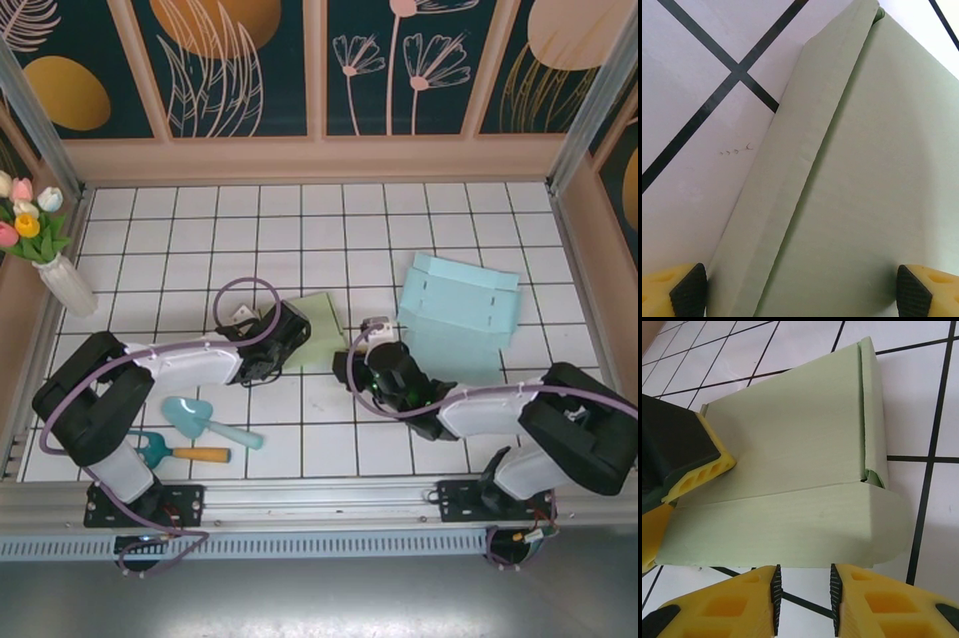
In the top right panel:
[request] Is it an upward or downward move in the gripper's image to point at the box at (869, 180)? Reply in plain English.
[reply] Go up.
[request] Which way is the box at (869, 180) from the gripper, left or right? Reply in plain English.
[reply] Confirmed: right.
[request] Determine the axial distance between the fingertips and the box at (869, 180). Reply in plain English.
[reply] Still 0.7 cm.
